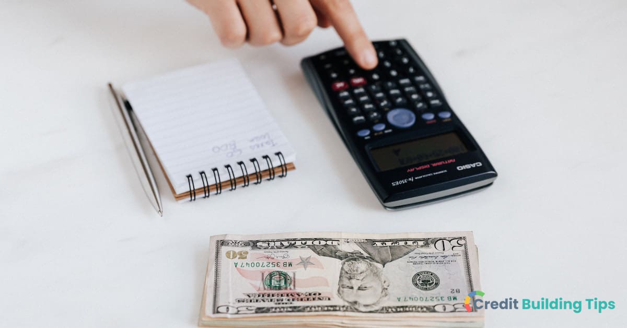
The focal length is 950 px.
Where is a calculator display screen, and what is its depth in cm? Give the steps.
Position in the image: (417, 151)
Opposite edges: (373, 159), (463, 142)
Size in pixels = sqrt((463 - 373)^2 + (159 - 142)^2) = 92 px
True size ≈ 6.4 cm
Depth = focal length * true size / size in pixels = 950 * 6.4 / 92 = 66.1 cm
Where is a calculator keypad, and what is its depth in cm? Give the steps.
Position in the image: (383, 92)
Opposite edges: (318, 58), (450, 118)
Size in pixels = sqrt((450 - 318)^2 + (118 - 58)^2) = 145 px
True size ≈ 10.8 cm
Depth = focal length * true size / size in pixels = 950 * 10.8 / 145 = 70.8 cm
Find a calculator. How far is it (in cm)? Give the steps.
Position in the image: (398, 125)
Opposite edges: (325, 52), (466, 193)
Size in pixels = sqrt((466 - 325)^2 + (193 - 52)^2) = 199 px
True size ≈ 14.3 cm
Depth = focal length * true size / size in pixels = 950 * 14.3 / 199 = 68.3 cm
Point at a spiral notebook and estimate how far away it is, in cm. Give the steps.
Position in the image: (209, 129)
Opposite edges: (129, 83), (286, 175)
Size in pixels = sqrt((286 - 129)^2 + (175 - 83)^2) = 182 px
True size ≈ 13.1 cm
Depth = focal length * true size / size in pixels = 950 * 13.1 / 182 = 68.4 cm
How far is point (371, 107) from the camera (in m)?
0.695
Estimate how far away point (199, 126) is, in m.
0.687
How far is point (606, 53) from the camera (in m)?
0.768
